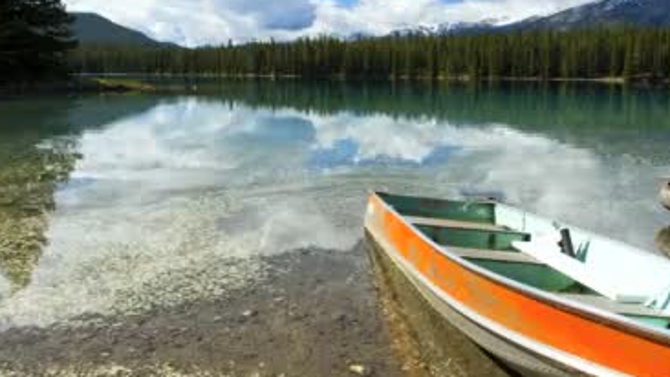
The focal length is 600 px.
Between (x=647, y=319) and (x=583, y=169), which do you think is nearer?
(x=647, y=319)

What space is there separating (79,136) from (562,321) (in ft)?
87.5

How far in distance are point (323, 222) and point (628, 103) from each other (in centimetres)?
5318

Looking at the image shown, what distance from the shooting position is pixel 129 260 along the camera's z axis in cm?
1095

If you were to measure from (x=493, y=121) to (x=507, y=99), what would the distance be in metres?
27.7

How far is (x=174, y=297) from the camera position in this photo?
9.25 meters

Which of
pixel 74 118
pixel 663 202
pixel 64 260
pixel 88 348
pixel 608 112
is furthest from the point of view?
pixel 608 112

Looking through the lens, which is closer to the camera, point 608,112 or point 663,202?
point 663,202

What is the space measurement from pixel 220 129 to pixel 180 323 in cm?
2686

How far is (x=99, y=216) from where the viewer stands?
1408 centimetres

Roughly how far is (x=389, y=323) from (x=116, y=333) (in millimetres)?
3555

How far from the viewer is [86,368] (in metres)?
7.04

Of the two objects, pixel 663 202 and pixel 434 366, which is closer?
pixel 434 366

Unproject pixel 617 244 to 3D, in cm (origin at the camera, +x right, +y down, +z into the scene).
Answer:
(377, 74, 795)

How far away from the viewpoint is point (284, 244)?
12096 mm

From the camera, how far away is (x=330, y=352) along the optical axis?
750cm

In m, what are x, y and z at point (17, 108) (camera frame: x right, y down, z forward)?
(-21.37, -5.44, 41.39)

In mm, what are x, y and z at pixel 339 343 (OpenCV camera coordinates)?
(68, 1929, 7753)

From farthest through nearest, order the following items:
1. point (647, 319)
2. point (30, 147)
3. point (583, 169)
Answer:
1. point (30, 147)
2. point (583, 169)
3. point (647, 319)

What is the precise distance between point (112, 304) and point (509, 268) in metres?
5.71

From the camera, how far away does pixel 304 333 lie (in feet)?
26.3

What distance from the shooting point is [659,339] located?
4787 mm

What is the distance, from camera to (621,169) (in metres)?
20.3
